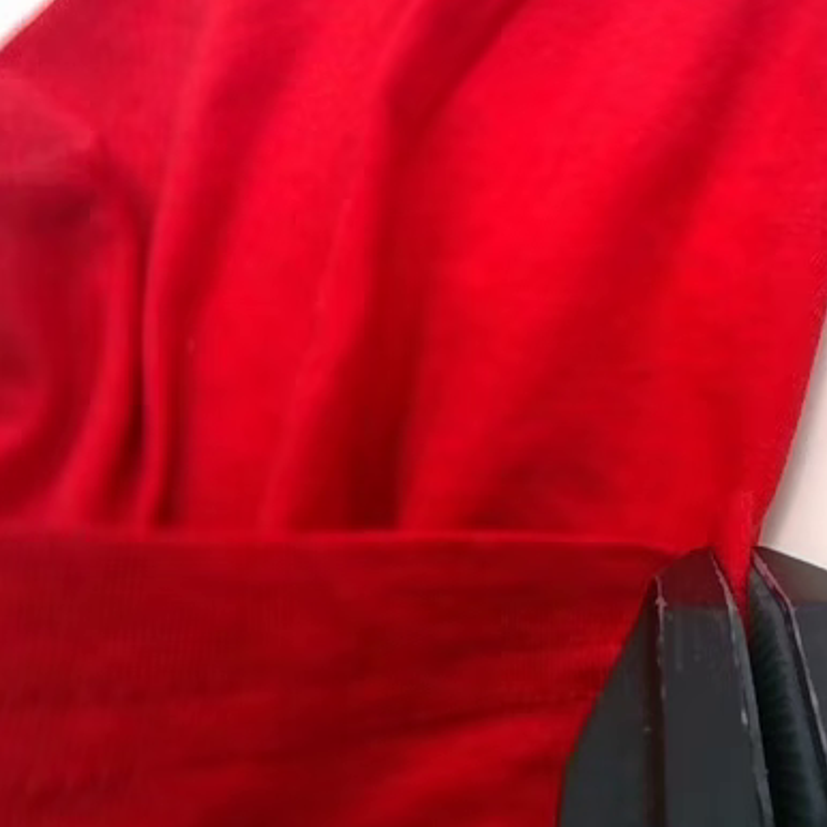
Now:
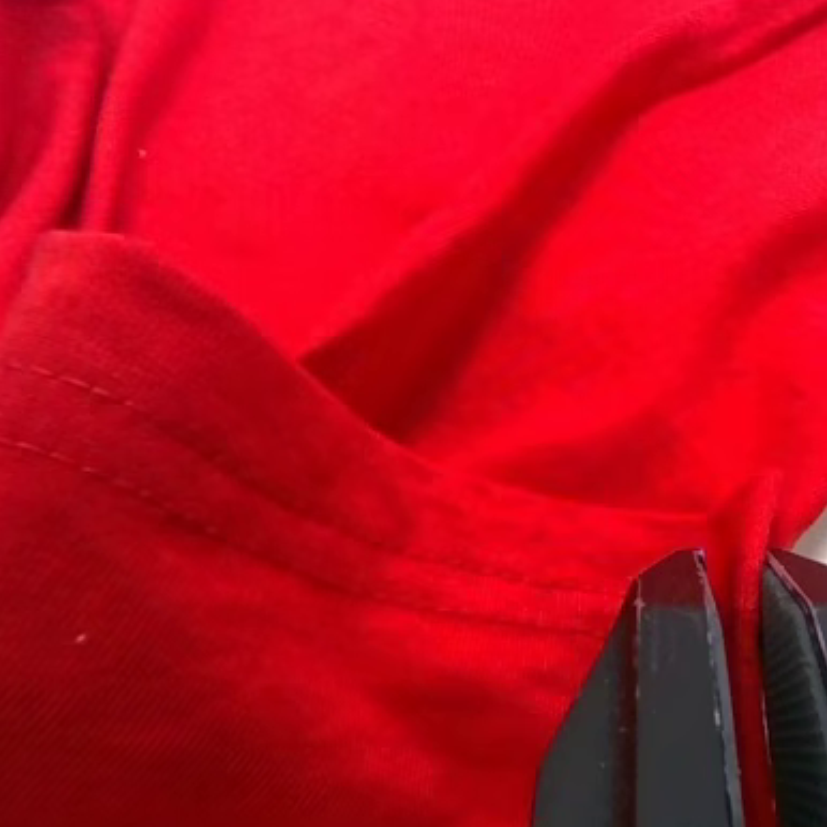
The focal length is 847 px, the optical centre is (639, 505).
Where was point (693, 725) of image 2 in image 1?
on the gripper
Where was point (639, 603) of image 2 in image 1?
on the gripper
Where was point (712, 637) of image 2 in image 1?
on the gripper
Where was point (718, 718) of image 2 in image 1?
on the gripper
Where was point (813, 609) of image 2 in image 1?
on the gripper
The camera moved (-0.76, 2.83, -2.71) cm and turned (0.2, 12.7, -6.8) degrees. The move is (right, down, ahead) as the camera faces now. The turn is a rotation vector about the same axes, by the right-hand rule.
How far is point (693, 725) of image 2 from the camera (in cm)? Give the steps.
In image 1: it moves with the camera, so can't triangulate
Depth by eye ≈ 6.5 cm
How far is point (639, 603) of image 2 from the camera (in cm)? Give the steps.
In image 1: it moves with the camera, so can't triangulate
Depth by eye ≈ 7.9 cm
